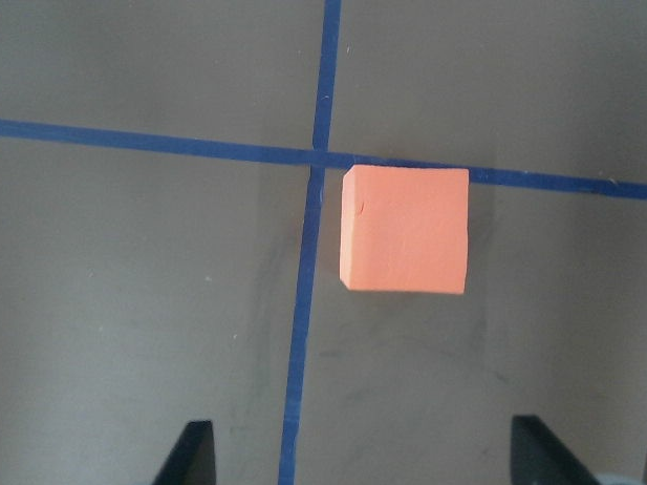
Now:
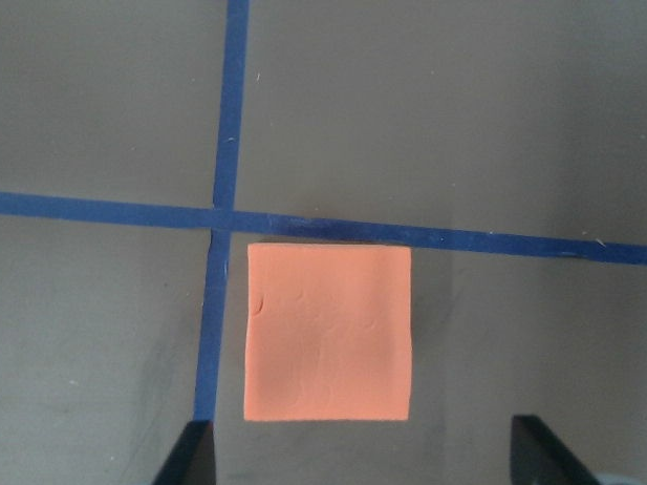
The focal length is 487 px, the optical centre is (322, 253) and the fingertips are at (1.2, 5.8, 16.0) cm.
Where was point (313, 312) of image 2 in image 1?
[398, 214]
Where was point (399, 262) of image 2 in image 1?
[459, 181]
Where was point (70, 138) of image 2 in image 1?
[208, 95]
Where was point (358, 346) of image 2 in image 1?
[429, 240]
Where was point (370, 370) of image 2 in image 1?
[438, 256]
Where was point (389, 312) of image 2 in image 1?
[452, 216]
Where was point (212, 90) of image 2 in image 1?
[313, 59]
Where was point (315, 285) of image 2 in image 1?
[400, 194]
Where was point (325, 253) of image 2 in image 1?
[408, 172]
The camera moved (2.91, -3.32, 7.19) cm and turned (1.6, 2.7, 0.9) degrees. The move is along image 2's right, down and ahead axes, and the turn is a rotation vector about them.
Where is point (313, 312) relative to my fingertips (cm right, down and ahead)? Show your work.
Same point in image 1: (398, 214)
Lens distortion: small
Without the rotation = (398, 214) rotated by (-1.6, -2.7, -0.9) degrees = (374, 227)
Disparity in y = 227 - 312 = -85 px
Pixels from centre = 227 - 253 = -26 px
Depth = (focal length * move down - pixels from centre * move ahead) / disparity = (487 * (-3.32) - (-26) * 7.19) / (-85) = (-1616.84 - (-186.94)) / (-85) = -1429.9 / (-85) = 16.8 cm
Right of the camera = (x - centre x) * depth / focal length = (313 - 322) * 16.8 / 487 = -0.3 cm
Down from the camera = (y - centre y) * depth / focal length = (312 - 253) * 16.8 / 487 = 2.0 cm
From the fingertips = (right, down, depth) - fingertips = (-0.3, 2.0, 16.8) - (1.2, 5.8, 16.0) = (-1.5, -3.8, 0.8) cm
Between the fingers? no
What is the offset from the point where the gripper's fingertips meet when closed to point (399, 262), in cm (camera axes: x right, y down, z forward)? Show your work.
Same point in image 1: (459, 181)
Lens distortion: small
Without the rotation = (459, 181) rotated by (-1.6, -2.7, -0.9) degrees = (433, 194)
Disparity in y = 194 - 262 = -68 px
Pixels from centre = 194 - 253 = -59 px
Depth = (focal length * move down - pixels from centre * move ahead) / disparity = (487 * (-3.32) - (-59) * 7.19) / (-68) = (-1616.84 - (-424.21)) / (-68) = -1192.63 / (-68) = 17.5 cm
Right of the camera = (x - centre x) * depth / focal length = (399 - 322) * 17.5 / 487 = 2.8 cm
Down from the camera = (y - centre y) * depth / focal length = (262 - 253) * 17.5 / 487 = 0.3 cm
From the fingertips = (right, down, depth) - fingertips = (2.8, 0.3, 17.5) - (1.2, 5.8, 16.0) = (1.6, -5.5, 1.5) cm
Between the fingers? no
